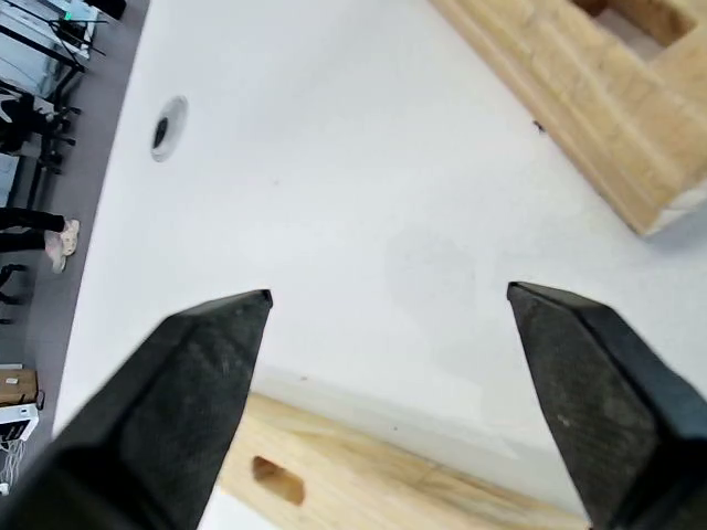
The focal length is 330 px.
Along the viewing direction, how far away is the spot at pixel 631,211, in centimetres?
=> 10.6cm
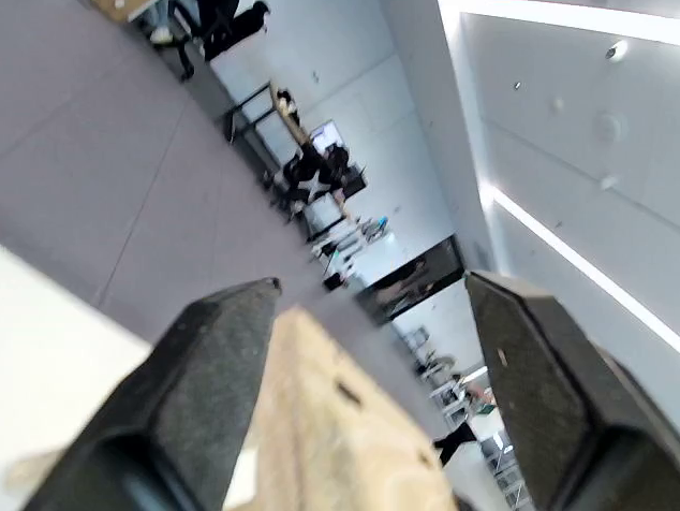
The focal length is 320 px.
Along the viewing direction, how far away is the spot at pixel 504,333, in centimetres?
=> 7.2cm
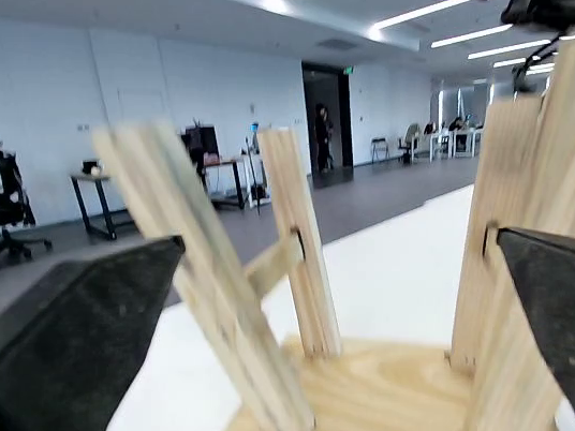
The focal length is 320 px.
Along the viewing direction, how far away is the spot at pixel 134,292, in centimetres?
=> 7.9cm
